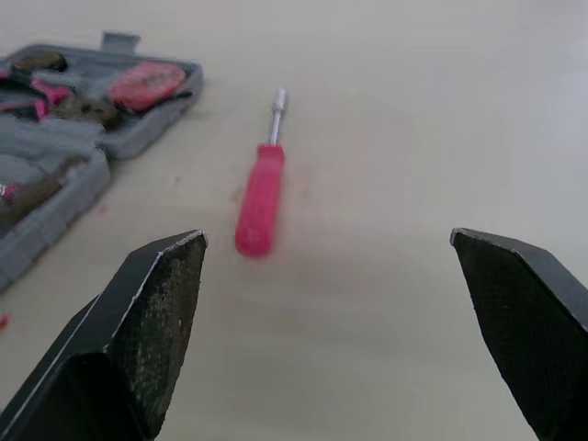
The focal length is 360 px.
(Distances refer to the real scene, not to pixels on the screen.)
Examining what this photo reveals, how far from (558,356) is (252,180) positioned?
18.4cm

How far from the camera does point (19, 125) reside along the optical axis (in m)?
0.258

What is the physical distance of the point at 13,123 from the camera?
260 mm

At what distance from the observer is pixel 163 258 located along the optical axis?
0.073 m

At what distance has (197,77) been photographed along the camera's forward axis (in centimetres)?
30.7

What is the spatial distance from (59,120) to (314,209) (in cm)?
20.0

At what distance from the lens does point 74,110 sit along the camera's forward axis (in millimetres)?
271

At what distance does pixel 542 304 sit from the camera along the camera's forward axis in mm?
65

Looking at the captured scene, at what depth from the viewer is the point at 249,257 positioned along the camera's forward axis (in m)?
0.197

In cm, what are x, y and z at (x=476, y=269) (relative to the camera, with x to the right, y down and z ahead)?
(4.5, 1.2, 8.9)

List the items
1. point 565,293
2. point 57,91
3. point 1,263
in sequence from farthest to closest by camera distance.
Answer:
point 57,91
point 1,263
point 565,293

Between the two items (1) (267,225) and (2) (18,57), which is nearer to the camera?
(1) (267,225)

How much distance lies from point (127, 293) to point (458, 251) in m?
0.083

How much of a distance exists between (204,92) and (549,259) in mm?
316

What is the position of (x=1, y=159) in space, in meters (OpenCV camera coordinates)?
(-0.197, -0.042, 0.237)

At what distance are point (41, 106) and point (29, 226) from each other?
0.449 ft

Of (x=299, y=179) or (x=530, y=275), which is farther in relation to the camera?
(x=299, y=179)

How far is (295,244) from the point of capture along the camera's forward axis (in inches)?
7.96

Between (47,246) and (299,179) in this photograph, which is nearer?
(47,246)

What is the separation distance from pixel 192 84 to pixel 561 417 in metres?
0.313

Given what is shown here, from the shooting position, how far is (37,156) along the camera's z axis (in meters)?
0.239

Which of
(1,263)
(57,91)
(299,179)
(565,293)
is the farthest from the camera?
(57,91)

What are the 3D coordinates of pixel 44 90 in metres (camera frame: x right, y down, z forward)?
(-0.205, -0.107, 0.289)
